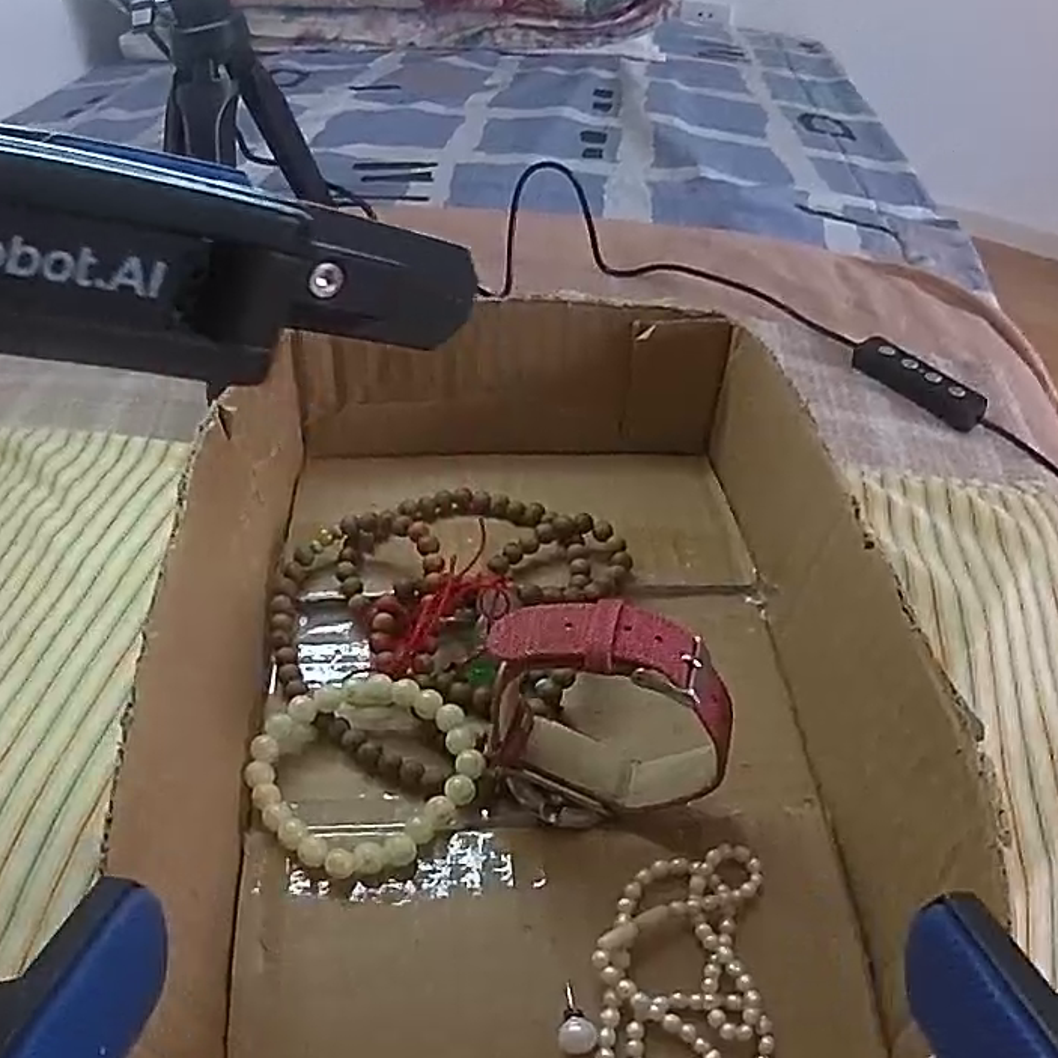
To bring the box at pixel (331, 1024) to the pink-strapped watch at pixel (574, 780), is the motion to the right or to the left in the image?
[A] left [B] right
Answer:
[B]
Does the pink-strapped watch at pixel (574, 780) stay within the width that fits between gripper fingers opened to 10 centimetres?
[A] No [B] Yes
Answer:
[B]
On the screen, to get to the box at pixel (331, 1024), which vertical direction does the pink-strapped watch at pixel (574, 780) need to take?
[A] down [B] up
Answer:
[A]
